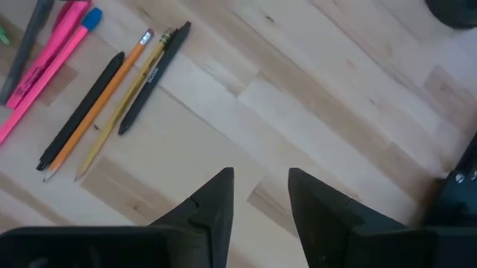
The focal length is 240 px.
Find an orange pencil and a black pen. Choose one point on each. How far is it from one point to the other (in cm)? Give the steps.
Orange pencil: pixel (136, 52), depth: about 26.1 cm
Black pen: pixel (65, 133), depth: about 24.4 cm
Gap in the image plane: about 11.0 cm
Depth gap = 26.1 - 24.4 = 1.7 cm
Distance = sqrt(gap in the image plane^2 + depth gap^2) = sqrt(11.0^2 + 1.7^2) = 11.1 cm
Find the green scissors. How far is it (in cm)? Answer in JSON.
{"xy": [5, 42], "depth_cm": 24.1}
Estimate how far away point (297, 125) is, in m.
0.295
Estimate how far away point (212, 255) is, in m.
0.061
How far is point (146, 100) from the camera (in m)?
0.263
